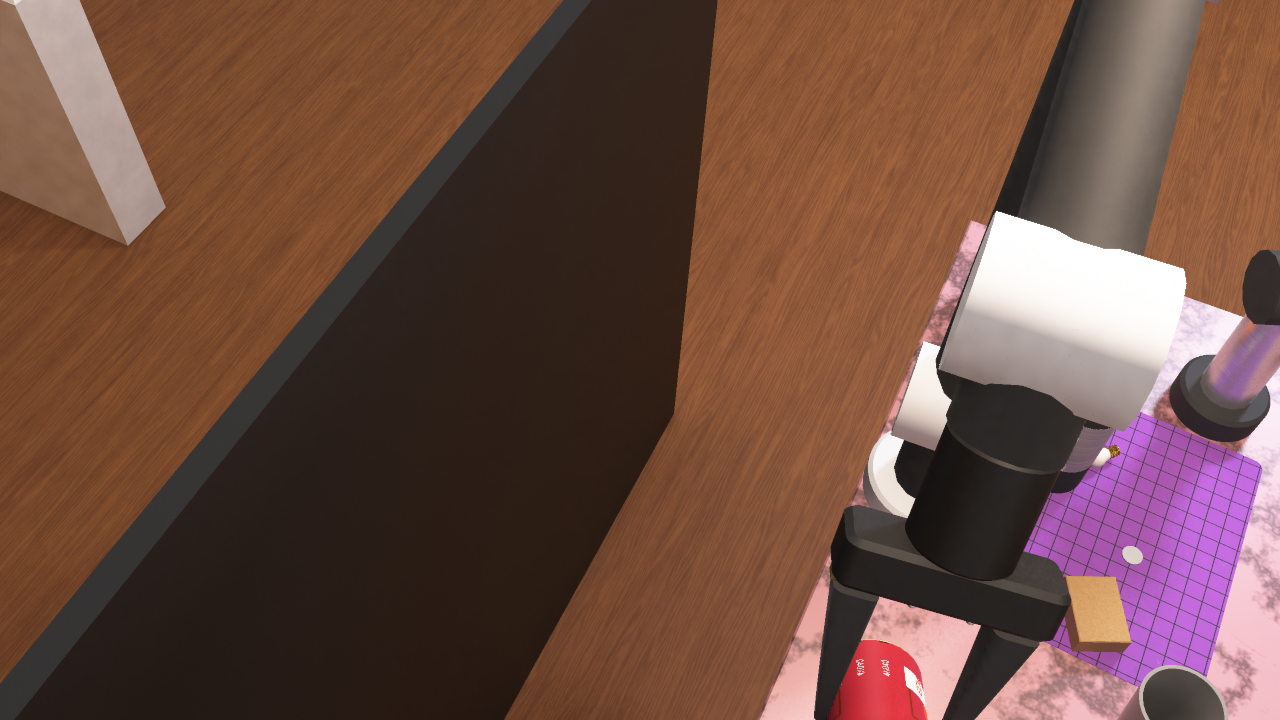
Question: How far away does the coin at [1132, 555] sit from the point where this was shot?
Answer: 1126 mm.

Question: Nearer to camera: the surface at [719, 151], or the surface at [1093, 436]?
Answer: The surface at [1093, 436].

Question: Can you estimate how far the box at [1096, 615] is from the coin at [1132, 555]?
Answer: 92 mm.

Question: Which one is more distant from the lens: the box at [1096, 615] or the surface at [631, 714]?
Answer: The surface at [631, 714].

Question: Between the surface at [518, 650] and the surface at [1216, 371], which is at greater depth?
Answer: The surface at [518, 650].

